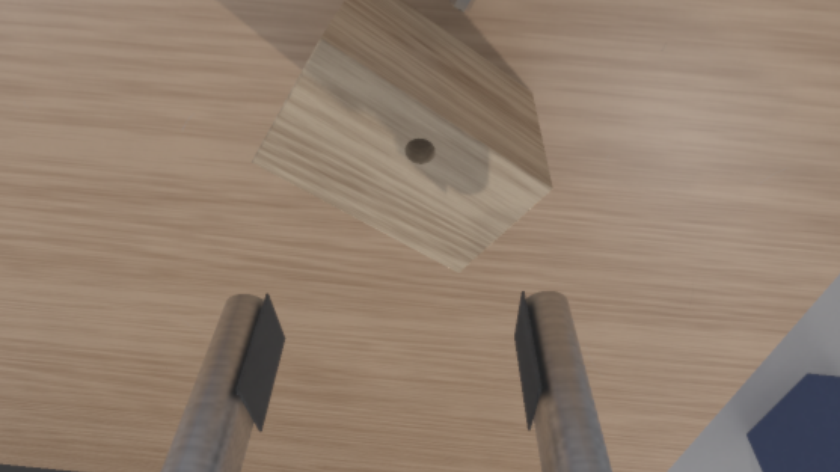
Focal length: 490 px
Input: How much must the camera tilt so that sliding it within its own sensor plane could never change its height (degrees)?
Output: 43°
